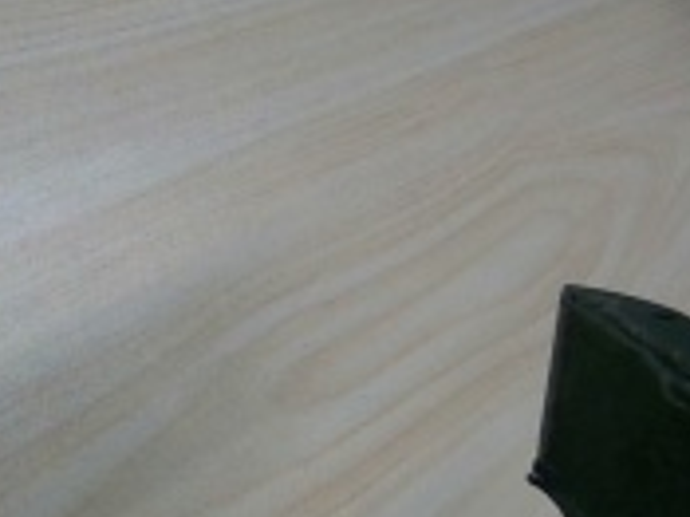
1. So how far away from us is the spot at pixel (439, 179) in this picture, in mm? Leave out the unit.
202
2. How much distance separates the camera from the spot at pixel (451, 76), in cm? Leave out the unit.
22
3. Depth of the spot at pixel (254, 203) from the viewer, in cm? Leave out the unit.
16
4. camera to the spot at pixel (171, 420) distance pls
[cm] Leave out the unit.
13
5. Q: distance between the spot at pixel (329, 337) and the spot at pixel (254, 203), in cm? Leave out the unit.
3
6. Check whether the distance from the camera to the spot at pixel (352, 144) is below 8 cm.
no
